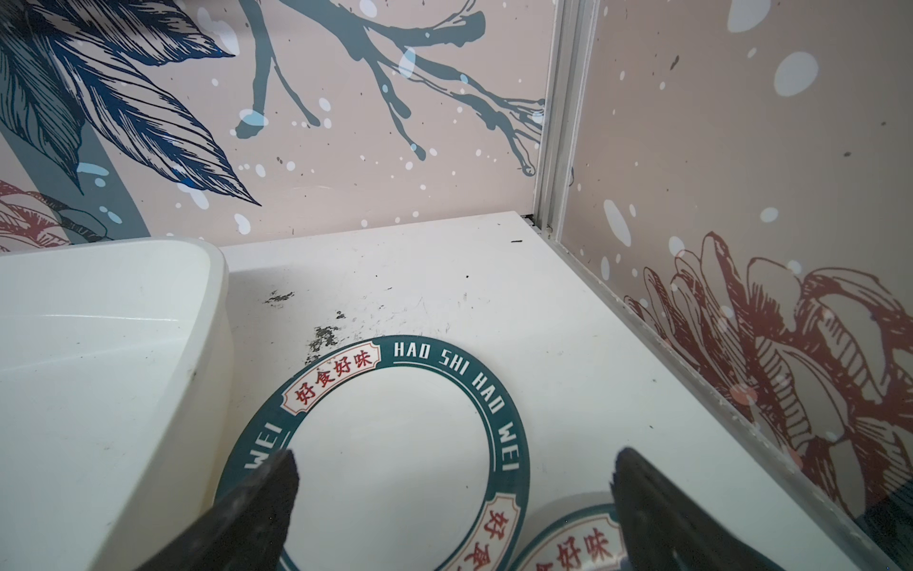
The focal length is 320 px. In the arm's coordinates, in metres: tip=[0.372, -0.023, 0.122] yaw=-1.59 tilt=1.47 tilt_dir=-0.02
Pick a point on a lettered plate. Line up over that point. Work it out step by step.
Lettered plate: at (395, 430)
Spot straight below the gripper: below the picture
Gap right in the picture ≈ -0.041 m
Gap up in the picture ≈ 0.082 m
Picture right, in the arm's axes = (cos(yaw), sin(yaw)) = (cos(-1.59), sin(-1.59)) = (-0.019, -1.000)
Picture up, in the arm's axes = (-sin(yaw), cos(yaw)) = (1.000, -0.019)
Move = gap right × picture right + gap up × picture up = -0.041 × (-0.019, -1.000) + 0.082 × (1.000, -0.019) = (0.083, 0.039) m
Target = tip + move = (0.372, -0.023) + (0.083, 0.039) = (0.455, 0.016) m
Distance to move = √(0.083² + 0.039²) = 0.092 m
Lined up already (within 0.02 m)? 0.092 ≥ 0.02, so no
